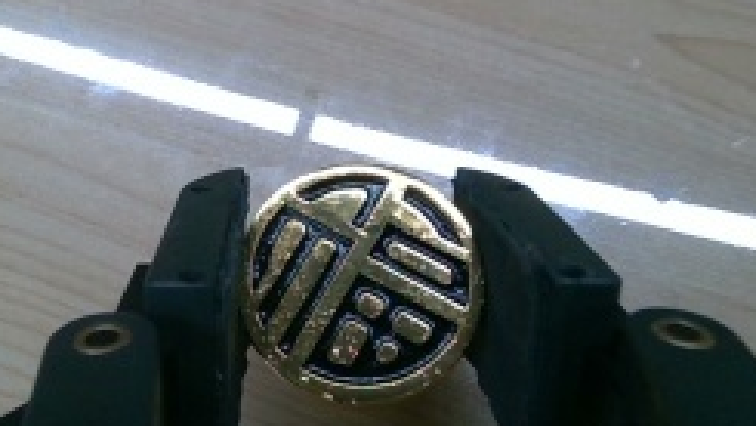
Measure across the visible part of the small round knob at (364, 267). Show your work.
Actual size: about 2.8 cm
Edges: (364, 168), (364, 402)
Size in the image = 402 - 168 = 234 px
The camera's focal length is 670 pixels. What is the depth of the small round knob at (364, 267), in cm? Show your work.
Distance = focal length * actual size / size in the image = 670 * 2.8 / 234 = 8.0 cm
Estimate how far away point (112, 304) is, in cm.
12.4
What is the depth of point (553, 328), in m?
0.068
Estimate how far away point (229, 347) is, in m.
0.072
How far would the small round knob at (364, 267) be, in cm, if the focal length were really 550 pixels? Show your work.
Distance = focal length * actual size / size in the image = 550 * 2.8 / 234 = 6.6 cm
